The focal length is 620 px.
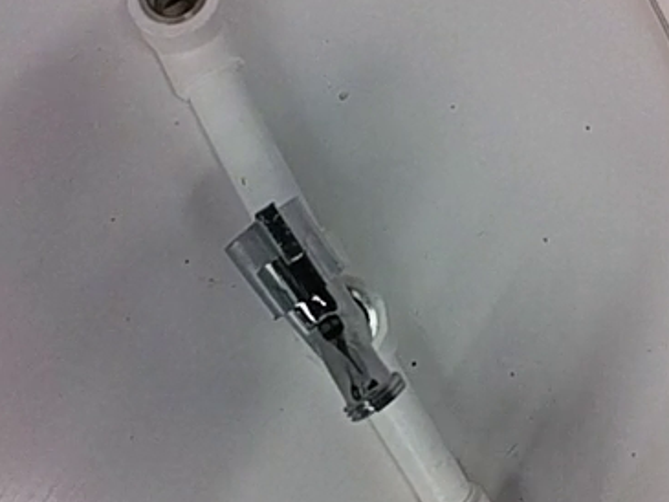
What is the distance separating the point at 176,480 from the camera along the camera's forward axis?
0.26 m

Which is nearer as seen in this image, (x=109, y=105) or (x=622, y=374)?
(x=109, y=105)

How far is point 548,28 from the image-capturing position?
40.0cm

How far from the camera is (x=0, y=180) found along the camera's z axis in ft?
0.79

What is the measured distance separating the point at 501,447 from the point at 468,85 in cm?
21.4

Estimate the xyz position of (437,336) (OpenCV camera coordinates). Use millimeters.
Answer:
(54, 45, 325)

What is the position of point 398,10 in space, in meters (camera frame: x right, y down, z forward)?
(0.035, -0.140, 0.344)

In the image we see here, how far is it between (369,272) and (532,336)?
4.50 inches

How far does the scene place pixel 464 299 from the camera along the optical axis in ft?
1.10

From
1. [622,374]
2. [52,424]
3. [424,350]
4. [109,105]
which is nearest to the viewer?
[52,424]

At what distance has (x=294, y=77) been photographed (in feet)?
1.01

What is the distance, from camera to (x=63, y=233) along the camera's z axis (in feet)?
0.82

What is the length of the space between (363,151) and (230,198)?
0.08 m

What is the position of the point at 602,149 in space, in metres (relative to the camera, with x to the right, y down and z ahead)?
(0.187, -0.073, 0.406)

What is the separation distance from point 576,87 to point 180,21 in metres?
0.28

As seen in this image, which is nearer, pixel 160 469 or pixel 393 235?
pixel 160 469

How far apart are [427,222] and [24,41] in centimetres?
22.3

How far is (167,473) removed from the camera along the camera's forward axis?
25.5 cm

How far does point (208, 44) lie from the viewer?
26.1 cm

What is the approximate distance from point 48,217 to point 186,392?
0.316 ft

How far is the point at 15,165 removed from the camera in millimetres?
245

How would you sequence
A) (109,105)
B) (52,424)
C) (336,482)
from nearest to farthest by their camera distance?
(52,424) → (109,105) → (336,482)

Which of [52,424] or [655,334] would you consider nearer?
[52,424]
